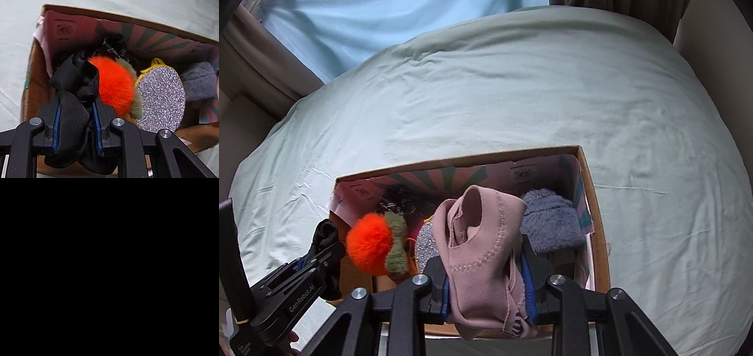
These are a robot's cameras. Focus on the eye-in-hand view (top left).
| distance from the orange pom-pom near (115, 82) to the open cardboard box near (130, 19) | 7.3 centimetres. |
| the orange pom-pom near (115, 82) distance to camera | 14.8 centimetres. |
| measured depth of the open cardboard box near (130, 19) | 16.0 centimetres. |
| camera-to-spot at (35, 18) distance | 21.0 centimetres. |
